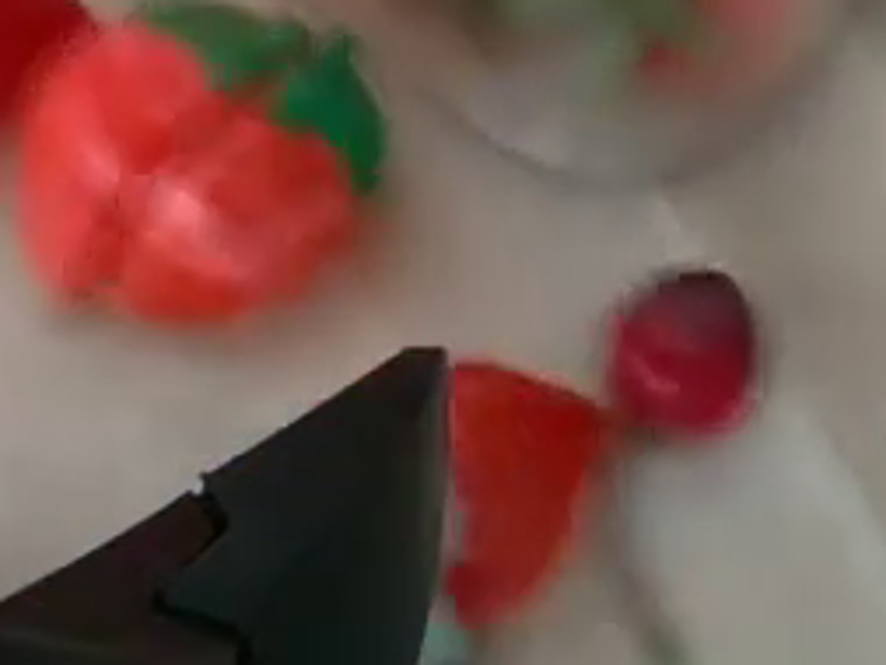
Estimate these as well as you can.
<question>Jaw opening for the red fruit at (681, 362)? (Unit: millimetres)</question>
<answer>That'd be about 19 millimetres.</answer>
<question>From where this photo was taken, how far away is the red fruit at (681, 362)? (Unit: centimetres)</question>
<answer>It's 14.7 centimetres away.</answer>
